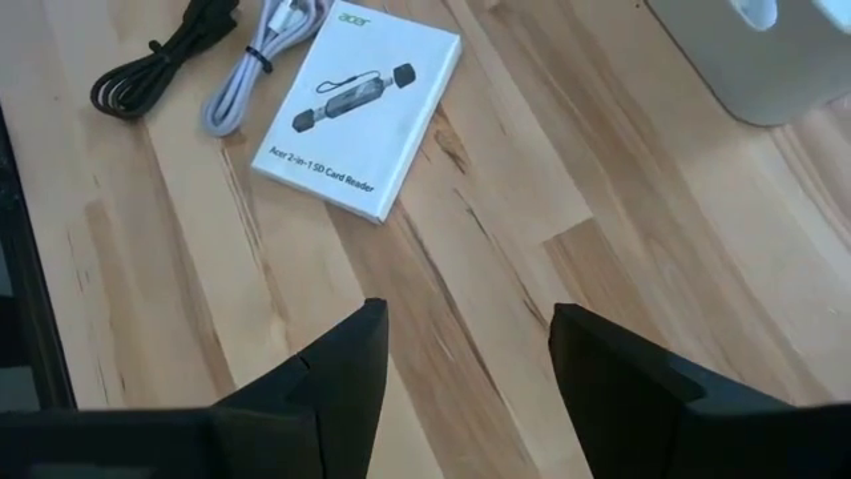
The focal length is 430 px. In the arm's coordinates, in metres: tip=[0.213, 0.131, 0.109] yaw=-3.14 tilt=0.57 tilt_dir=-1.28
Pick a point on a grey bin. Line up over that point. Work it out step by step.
Grey bin: pixel (785, 55)
Going straight down, the gripper lands at: (494, 319)
Error right in the image ≈ 0.128 m
Error up in the image ≈ 0.112 m
Image right, in the arm's axes = (cos(yaw), sin(yaw)) = (cos(-3.14), sin(-3.14)) = (-1.000, -0.002)
Image up, in the arm's axes = (-sin(yaw), cos(yaw)) = (0.002, -1.000)
Move = error right × image right + error up × image up = 0.128 × (-1.000, -0.002) + 0.112 × (0.002, -1.000) = (-0.128, -0.112) m
New position = tip + move = (0.213, 0.131) + (-0.128, -0.112) = (0.085, 0.019) m
Distance to move = √((-0.128)² + (-0.112)²) = 0.170 m
Lined up before the move (within 0.02 m)? 0.170 ≥ 0.02, so no
